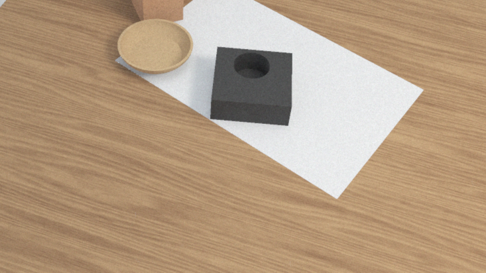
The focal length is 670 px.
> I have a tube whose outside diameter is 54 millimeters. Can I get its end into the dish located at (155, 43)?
yep
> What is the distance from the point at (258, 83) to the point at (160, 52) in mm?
147 millimeters
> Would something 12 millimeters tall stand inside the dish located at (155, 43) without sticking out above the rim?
yep
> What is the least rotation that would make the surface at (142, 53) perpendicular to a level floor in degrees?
90°
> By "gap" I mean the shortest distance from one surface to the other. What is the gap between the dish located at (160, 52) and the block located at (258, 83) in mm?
31 millimeters
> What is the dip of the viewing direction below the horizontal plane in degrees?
51°
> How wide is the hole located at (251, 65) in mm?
44 millimeters
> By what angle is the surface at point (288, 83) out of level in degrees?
1°
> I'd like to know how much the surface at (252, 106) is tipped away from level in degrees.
88°
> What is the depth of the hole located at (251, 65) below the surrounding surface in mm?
28 millimeters
